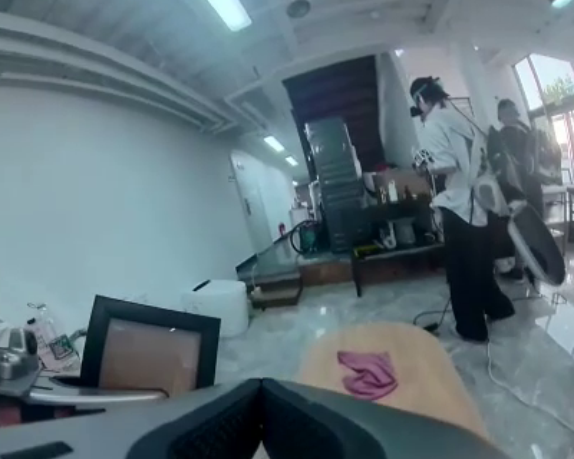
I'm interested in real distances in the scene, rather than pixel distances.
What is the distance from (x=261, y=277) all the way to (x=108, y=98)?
252.7 centimetres

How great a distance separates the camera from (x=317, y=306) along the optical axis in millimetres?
2029

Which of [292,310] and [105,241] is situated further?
[292,310]

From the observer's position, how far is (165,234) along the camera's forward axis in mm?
1858

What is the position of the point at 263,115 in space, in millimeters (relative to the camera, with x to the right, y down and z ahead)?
(-351, -1876, 3453)

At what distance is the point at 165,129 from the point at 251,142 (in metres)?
2.56

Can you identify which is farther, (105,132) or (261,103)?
(261,103)

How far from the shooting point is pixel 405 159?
9.338 ft

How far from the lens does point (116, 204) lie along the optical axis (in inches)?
55.85

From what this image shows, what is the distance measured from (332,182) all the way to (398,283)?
4.466ft

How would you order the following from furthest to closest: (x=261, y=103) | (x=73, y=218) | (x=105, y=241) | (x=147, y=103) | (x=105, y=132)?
(x=261, y=103)
(x=147, y=103)
(x=105, y=132)
(x=105, y=241)
(x=73, y=218)

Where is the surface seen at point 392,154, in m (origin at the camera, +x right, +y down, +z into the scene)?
(1.656, -1.223, 3.321)

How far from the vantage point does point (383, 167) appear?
2.75 meters

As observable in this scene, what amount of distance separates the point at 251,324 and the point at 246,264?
1482 millimetres

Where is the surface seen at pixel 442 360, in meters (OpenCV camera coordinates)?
(0.493, 0.372, 0.515)

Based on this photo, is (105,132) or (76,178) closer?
(76,178)

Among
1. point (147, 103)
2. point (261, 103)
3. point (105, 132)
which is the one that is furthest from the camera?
point (261, 103)

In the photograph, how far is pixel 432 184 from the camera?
2.21 meters

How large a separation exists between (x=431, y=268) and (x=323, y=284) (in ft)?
4.12

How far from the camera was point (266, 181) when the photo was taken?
5.35m

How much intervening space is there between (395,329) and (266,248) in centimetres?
372.1

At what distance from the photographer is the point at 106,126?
1.45 metres

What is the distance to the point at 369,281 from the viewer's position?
7.582 ft
